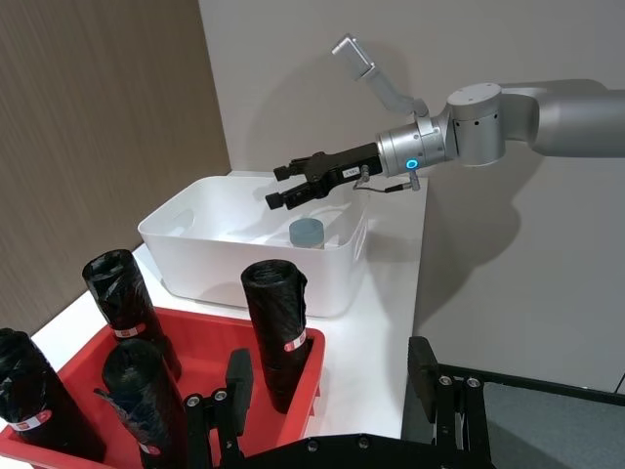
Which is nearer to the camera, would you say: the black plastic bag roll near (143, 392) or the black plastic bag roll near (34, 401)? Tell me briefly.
The black plastic bag roll near (143, 392), I think.
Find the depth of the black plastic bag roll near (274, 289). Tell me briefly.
I'd say 313 mm.
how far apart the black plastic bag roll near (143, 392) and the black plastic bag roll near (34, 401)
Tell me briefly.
Roughly 119 mm.
